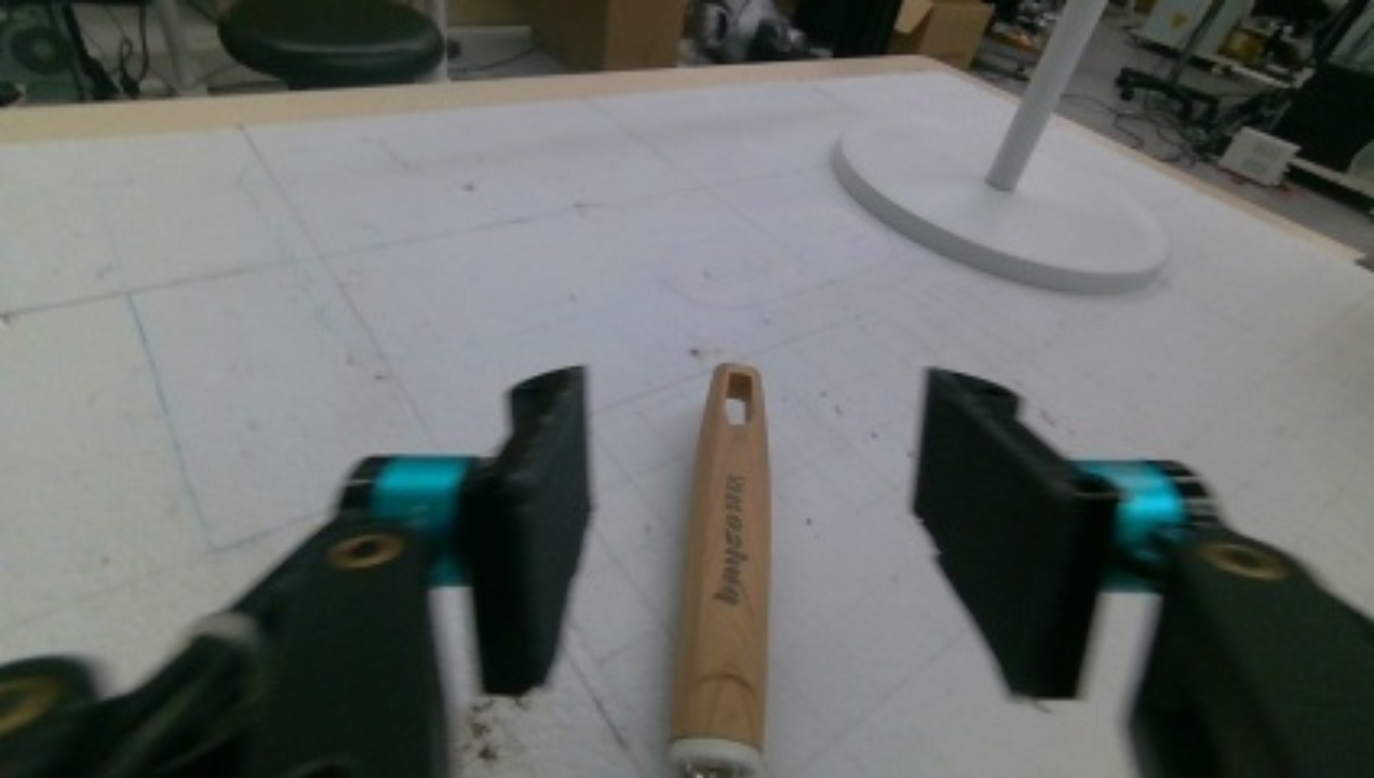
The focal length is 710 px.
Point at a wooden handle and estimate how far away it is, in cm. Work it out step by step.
Location: (724, 627)
Endpoints: (688, 557), (769, 559)
Apparent size = √((769 − 688)² + (559 − 557)²) = 81 px
True size ≈ 2.1 cm
Distance = focal length × true size ÷ apparent size = 710 × 2.1 ÷ 81 = 18.4 cm
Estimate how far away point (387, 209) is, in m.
0.319
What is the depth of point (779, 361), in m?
0.284
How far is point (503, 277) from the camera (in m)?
0.295
